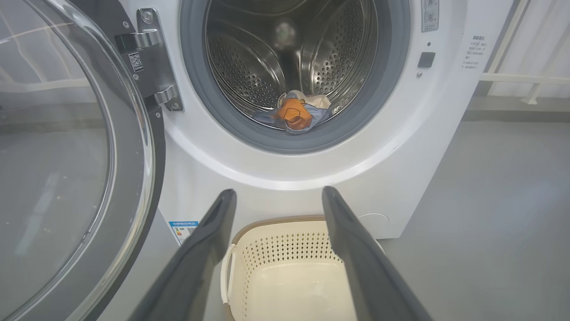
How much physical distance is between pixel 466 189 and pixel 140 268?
3.105 ft

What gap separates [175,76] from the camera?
315mm

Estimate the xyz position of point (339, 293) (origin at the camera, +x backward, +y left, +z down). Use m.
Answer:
(-0.452, -0.115, 0.293)

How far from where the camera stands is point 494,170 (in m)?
0.732

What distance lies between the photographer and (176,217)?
0.495m

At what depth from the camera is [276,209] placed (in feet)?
1.498

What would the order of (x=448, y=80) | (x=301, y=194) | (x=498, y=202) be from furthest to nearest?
1. (x=498, y=202)
2. (x=301, y=194)
3. (x=448, y=80)

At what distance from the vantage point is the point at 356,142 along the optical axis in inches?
14.93

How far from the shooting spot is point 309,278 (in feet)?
1.569

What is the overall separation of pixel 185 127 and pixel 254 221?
251 millimetres

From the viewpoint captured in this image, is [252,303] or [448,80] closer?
[448,80]

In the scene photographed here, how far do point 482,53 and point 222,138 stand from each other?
398 millimetres

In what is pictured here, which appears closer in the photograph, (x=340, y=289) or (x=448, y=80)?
(x=448, y=80)

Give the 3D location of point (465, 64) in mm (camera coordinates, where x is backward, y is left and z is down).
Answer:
(-286, -247, -124)

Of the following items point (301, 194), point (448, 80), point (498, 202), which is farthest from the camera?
point (498, 202)

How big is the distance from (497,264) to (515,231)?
14.3 cm

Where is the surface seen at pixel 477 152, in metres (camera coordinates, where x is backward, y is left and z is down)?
(-0.820, -0.747, -0.009)

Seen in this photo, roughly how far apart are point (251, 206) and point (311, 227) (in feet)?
0.434

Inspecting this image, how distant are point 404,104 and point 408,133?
4.8 centimetres

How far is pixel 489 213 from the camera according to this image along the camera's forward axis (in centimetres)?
58.6

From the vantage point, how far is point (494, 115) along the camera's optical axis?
3.208 feet

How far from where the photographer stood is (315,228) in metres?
0.457

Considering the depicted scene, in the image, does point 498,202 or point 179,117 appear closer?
point 179,117
